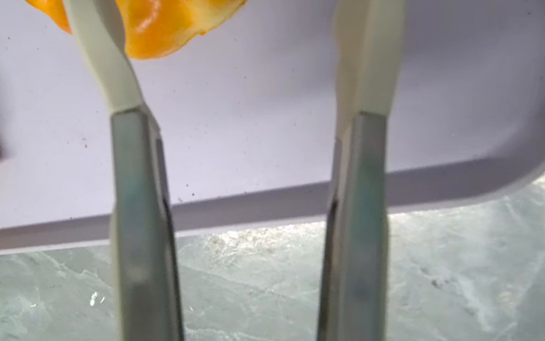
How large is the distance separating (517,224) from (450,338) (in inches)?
2.07

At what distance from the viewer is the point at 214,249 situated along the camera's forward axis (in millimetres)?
189

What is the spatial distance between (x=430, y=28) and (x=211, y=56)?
2.89 inches

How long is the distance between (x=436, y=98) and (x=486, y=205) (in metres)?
0.040

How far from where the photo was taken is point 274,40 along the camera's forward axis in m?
0.143

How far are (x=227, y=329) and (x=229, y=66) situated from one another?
0.403 feet

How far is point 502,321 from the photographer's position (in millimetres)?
159

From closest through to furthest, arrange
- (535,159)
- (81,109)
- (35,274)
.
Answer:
1. (535,159)
2. (81,109)
3. (35,274)

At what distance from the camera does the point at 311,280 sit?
0.585ft

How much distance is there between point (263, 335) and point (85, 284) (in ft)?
0.347

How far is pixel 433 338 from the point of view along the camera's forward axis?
171mm

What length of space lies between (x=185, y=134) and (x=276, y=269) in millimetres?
67

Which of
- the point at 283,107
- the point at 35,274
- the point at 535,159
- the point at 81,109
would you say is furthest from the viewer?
the point at 35,274

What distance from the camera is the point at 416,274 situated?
0.162 metres

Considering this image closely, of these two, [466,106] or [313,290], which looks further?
[313,290]

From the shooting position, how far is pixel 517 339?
0.525 ft

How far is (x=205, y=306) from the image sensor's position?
8.01 inches

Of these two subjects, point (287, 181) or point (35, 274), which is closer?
point (287, 181)

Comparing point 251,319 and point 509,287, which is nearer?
point 509,287

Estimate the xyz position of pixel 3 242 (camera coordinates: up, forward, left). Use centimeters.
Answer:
(-3.8, 22.4, 15.2)

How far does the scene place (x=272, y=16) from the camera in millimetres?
140

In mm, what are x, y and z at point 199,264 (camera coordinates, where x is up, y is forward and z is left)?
(-42, 195, 35)

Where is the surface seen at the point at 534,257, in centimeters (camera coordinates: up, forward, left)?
(-2.8, 14.7, -8.9)
